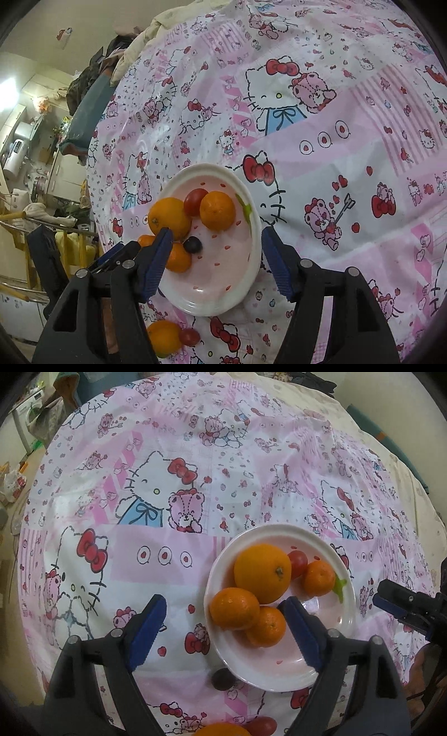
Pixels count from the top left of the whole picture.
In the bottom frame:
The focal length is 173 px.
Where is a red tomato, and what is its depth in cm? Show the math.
Pixel: (298, 563)
Endpoints: (296, 550), (300, 576)
Span in the image = sqrt((300 - 296)**2 + (576 - 550)**2) = 26 px
True span ~ 3.1 cm
Distance = focal length * true span / span in the image = 173 * 3.1 / 26 = 20.6 cm
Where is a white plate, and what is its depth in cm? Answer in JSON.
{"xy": [343, 574], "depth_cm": 19.7}
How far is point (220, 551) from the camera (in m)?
0.195
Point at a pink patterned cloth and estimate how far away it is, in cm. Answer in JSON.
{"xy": [167, 498], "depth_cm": 19.6}
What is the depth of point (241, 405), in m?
0.337
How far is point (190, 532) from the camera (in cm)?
18.9
